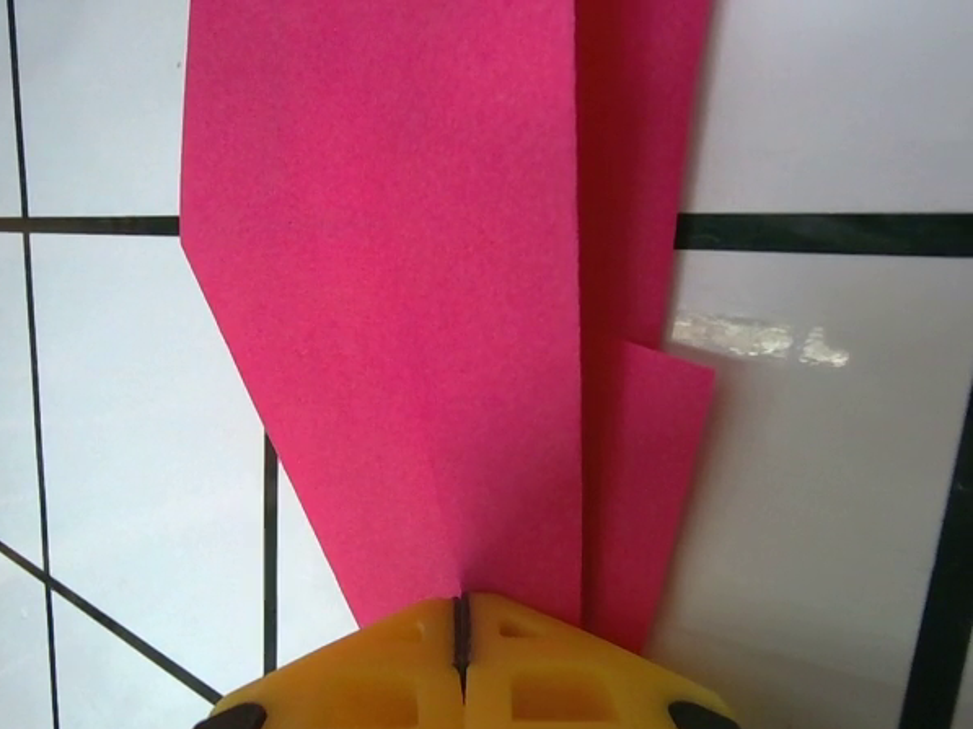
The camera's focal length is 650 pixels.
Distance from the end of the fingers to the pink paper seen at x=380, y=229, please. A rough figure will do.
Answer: I estimate 6 cm.
